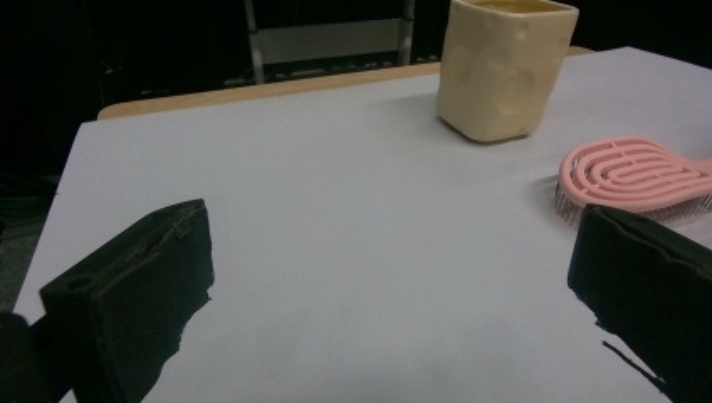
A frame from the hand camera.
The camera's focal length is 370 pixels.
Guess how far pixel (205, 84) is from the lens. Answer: ~161.8 centimeters
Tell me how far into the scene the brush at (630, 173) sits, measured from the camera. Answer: ~25.0 centimeters
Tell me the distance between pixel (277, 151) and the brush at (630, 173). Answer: ~27.0 centimeters
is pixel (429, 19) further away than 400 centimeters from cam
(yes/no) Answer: no
